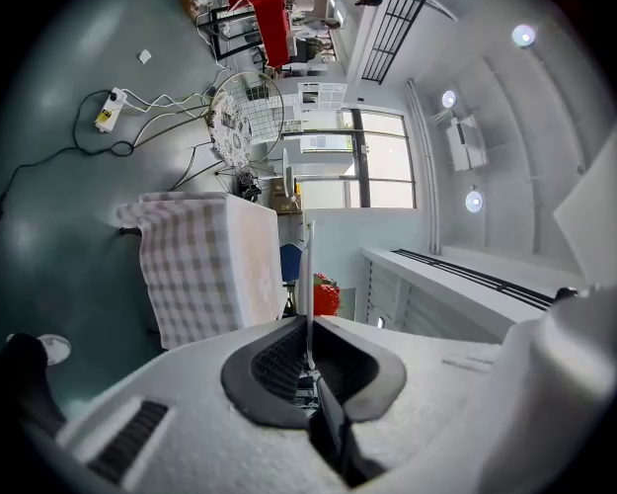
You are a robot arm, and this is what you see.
- point (x=268, y=181) vs point (x=418, y=212), which is further away
- Probably point (x=418, y=212).
- Quick one: depth of point (x=425, y=319)? Round it.
- Approximately 1.8 meters.
- what depth is point (x=405, y=294) at
Round it.
- I'd say 2.3 meters.
- Give an estimate of the distance between point (x=418, y=212) and point (x=405, y=294). Round it.
- About 3.1 meters, straight-line.
